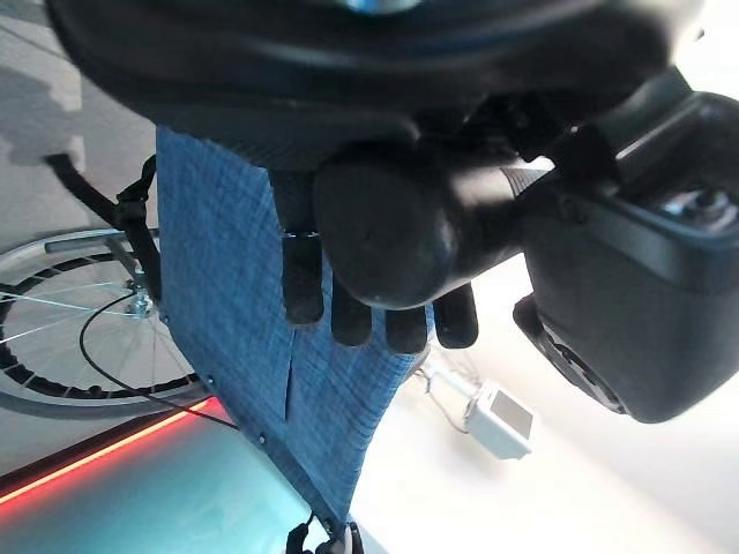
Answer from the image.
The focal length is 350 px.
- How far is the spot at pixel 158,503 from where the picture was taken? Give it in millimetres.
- The camera is 1010 mm from the spot at pixel 158,503.
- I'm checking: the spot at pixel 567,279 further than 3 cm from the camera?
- yes
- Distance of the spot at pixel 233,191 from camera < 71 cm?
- yes
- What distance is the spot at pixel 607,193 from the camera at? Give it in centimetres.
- Somewhere near 7.2 cm.
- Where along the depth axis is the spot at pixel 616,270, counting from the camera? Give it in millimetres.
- It's 67 mm away.
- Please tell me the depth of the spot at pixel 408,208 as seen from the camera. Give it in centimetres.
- Depth: 6.5 cm.
